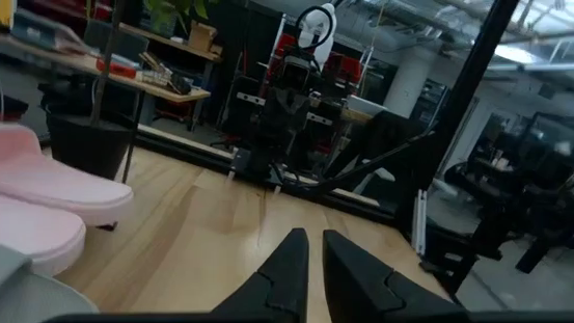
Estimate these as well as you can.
Figure out the distance from the fingertips to the pale pink slide at 0,164. In centimeters, please. Answer in JSON.
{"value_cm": 37.6}
